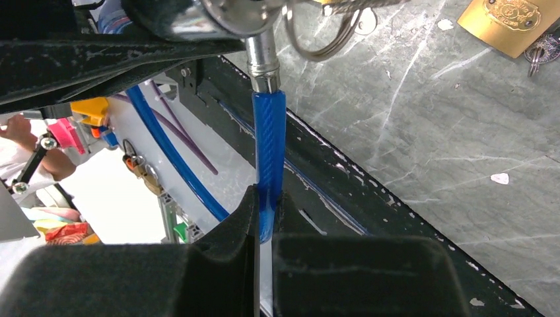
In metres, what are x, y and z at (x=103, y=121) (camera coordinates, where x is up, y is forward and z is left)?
(0.097, 0.764, 0.489)

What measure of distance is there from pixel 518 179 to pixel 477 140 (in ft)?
0.113

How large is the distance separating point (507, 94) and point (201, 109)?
0.350 m

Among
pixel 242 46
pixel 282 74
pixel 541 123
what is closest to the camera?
pixel 242 46

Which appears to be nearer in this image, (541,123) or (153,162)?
(541,123)

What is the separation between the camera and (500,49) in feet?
0.488

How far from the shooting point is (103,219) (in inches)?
92.02

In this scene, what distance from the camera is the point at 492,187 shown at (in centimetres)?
19.6

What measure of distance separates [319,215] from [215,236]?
265 mm

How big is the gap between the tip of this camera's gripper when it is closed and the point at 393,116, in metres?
0.125

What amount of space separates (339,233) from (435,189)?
13.1cm

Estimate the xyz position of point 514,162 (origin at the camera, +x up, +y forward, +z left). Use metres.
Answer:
(-0.003, 0.179, -0.145)

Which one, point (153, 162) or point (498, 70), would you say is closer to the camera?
point (498, 70)

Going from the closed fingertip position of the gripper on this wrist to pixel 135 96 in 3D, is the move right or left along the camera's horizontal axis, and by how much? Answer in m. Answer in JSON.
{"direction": "left", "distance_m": 0.081}

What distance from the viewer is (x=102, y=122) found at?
77.3cm

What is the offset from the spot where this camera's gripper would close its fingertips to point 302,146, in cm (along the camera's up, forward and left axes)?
(3.0, 15.9, -2.4)

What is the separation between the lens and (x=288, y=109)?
296mm

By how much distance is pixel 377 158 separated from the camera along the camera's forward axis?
0.250 m

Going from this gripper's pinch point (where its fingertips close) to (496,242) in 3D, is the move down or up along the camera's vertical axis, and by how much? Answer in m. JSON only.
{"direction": "down", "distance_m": 0.045}

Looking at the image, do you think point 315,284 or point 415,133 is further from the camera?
point 415,133

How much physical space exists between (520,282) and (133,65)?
0.942ft

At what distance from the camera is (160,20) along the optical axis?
0.286 feet

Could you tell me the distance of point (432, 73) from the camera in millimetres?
187

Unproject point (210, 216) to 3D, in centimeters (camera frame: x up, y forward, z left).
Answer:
(-12.9, 61.7, 16.0)

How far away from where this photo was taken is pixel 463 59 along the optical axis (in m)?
0.172

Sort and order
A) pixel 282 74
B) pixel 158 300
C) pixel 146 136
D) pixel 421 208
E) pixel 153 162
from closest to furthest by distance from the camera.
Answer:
pixel 158 300 → pixel 421 208 → pixel 282 74 → pixel 146 136 → pixel 153 162

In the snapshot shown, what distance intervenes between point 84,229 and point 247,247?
2918 mm
